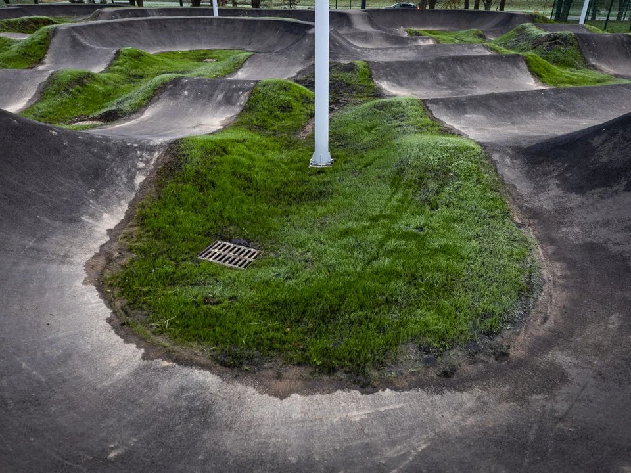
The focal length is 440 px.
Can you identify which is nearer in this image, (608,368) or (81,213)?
(608,368)

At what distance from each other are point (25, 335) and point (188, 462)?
2764mm

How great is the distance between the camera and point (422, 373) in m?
4.80

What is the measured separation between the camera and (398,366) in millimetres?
4896

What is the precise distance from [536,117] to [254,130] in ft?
27.4

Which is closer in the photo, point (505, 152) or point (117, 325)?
point (117, 325)

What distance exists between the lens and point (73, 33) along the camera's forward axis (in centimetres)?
2210

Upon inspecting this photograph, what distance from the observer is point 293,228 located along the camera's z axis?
7816mm

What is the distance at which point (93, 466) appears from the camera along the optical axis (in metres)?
3.75

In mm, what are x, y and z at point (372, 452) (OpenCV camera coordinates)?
(513, 1950, 3930)

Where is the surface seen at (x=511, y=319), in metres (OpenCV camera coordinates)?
(2.49, 1.06, 5.52)

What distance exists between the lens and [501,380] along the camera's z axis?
4703mm

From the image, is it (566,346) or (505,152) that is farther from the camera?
(505,152)

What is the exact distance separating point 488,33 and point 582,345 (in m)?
34.3

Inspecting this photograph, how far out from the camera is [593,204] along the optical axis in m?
7.51

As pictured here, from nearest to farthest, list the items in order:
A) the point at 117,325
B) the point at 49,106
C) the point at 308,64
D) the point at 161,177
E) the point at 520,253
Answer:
the point at 117,325
the point at 520,253
the point at 161,177
the point at 49,106
the point at 308,64

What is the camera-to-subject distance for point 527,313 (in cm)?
564

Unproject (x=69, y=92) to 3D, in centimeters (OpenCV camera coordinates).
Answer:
(-881, -514, 1580)

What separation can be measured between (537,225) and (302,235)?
4.06 meters

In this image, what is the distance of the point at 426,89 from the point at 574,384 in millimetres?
14463

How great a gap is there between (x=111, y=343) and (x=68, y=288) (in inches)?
56.0

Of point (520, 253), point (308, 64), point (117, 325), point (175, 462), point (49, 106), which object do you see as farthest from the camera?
point (308, 64)

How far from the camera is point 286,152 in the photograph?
1097 cm
